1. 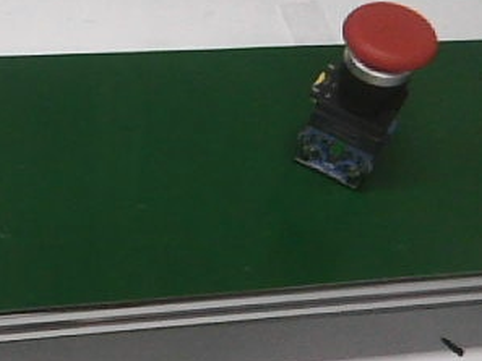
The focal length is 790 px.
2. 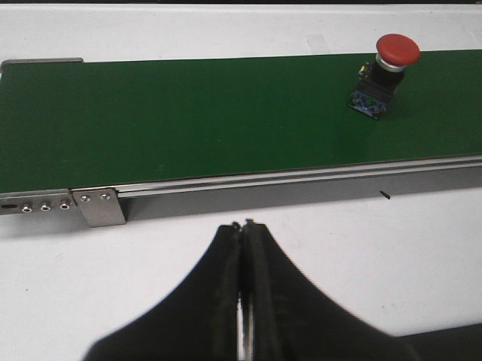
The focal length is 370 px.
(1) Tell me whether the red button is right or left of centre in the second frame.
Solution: right
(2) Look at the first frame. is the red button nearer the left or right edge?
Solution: right
